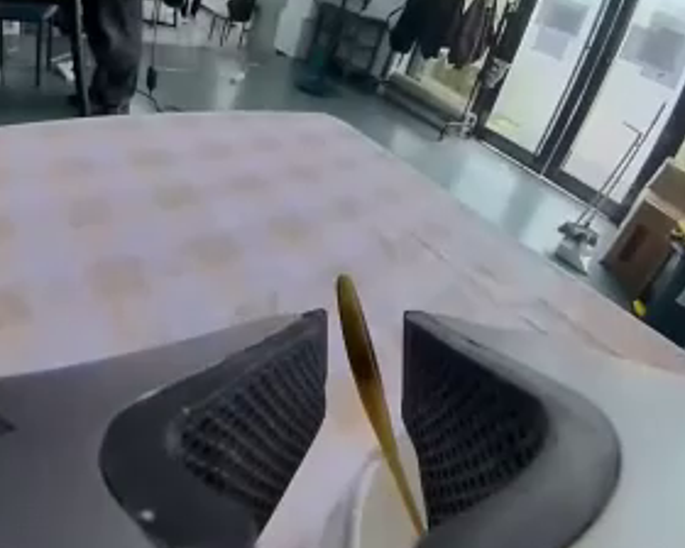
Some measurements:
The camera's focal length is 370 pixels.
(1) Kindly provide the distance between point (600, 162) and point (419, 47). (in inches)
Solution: 71.2 in
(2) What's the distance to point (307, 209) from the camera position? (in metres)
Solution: Point (307, 209) sits about 0.418 m away.
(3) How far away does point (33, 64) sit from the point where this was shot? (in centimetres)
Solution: Estimated at 180.2 cm.
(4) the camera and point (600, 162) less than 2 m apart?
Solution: no
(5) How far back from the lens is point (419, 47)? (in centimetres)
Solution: The depth is 269.4 cm.
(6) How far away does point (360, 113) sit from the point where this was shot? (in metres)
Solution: It's roughly 2.799 m from the lens.
